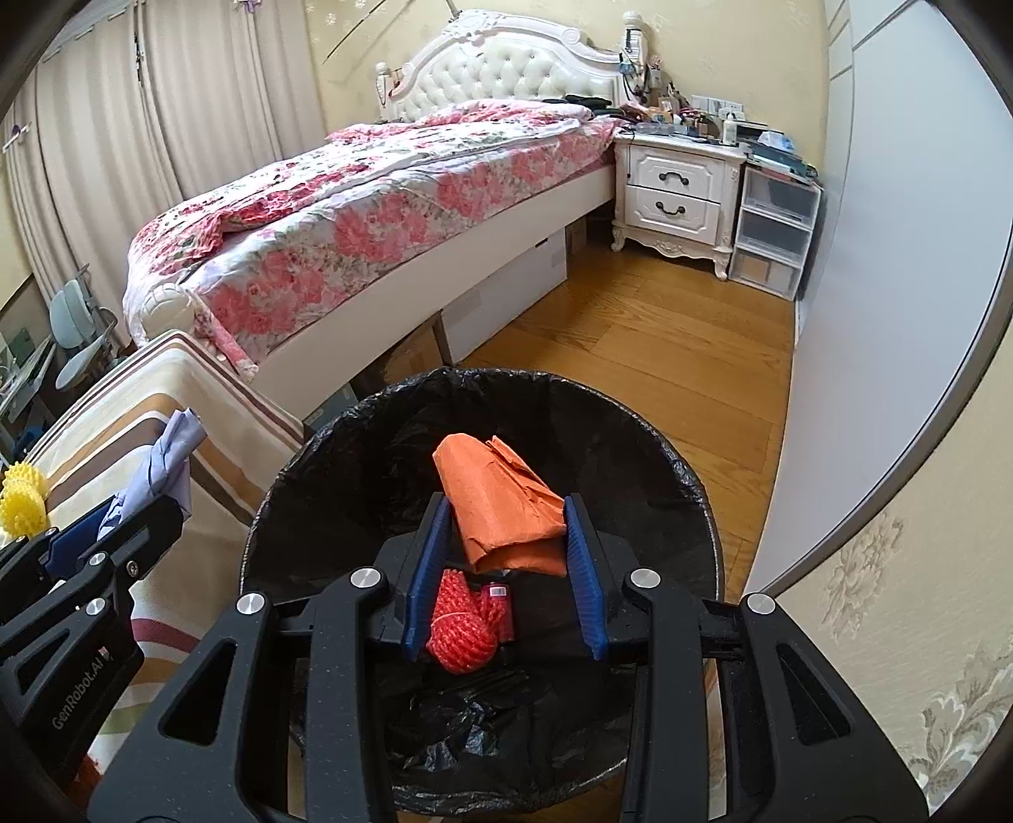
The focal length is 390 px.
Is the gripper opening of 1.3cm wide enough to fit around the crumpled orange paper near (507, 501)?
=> No
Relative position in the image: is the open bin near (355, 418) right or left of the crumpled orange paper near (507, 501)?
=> Left
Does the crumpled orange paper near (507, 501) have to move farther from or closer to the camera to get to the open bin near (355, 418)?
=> Farther
